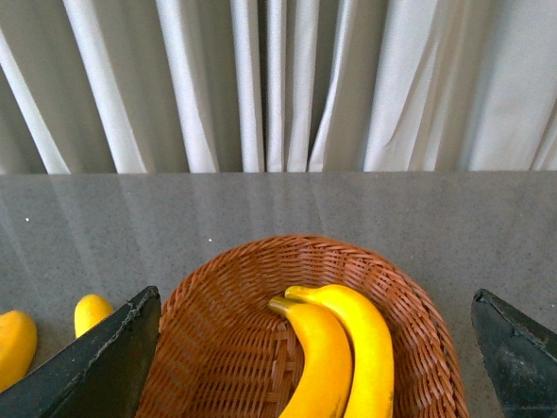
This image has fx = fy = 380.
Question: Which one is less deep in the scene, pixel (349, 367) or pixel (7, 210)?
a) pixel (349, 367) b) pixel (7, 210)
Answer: a

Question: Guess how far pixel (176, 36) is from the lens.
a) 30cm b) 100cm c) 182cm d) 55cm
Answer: d

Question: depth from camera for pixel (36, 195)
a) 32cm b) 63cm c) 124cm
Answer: b

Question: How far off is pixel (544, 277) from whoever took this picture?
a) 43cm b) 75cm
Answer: a

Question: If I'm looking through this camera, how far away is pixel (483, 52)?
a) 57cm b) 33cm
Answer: a

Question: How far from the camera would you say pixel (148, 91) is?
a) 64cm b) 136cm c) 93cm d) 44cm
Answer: a

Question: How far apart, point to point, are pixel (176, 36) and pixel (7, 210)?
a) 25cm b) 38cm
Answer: b

